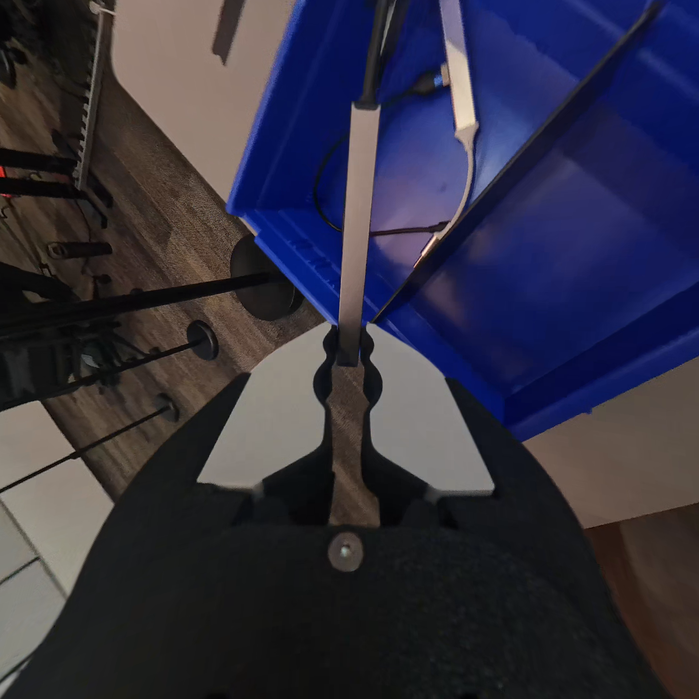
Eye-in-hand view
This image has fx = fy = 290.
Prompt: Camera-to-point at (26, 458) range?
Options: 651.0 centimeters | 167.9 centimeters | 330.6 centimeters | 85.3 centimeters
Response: 330.6 centimeters

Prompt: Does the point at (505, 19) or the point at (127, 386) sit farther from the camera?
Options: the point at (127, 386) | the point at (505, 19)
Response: the point at (127, 386)

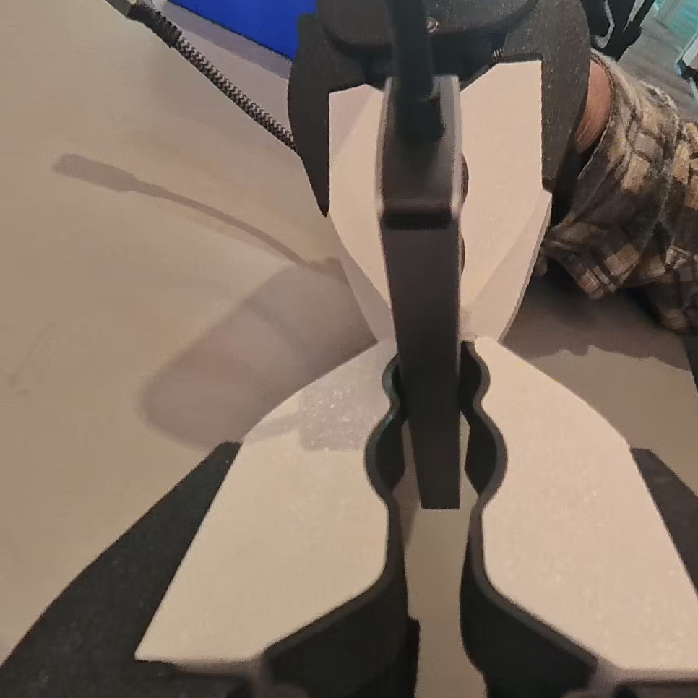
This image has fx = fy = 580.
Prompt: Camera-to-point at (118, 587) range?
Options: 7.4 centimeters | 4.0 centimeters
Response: 7.4 centimeters

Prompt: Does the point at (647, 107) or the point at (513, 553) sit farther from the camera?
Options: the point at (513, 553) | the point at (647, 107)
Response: the point at (647, 107)

